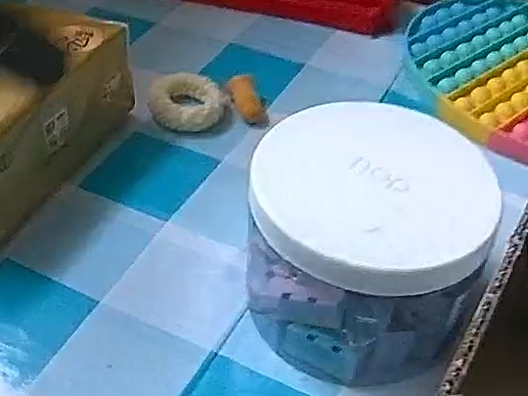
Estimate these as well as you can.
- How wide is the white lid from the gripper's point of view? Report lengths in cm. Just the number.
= 9.6
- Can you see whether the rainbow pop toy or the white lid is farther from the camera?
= rainbow pop toy
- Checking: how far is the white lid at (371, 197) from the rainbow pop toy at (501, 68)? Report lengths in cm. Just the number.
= 24.4
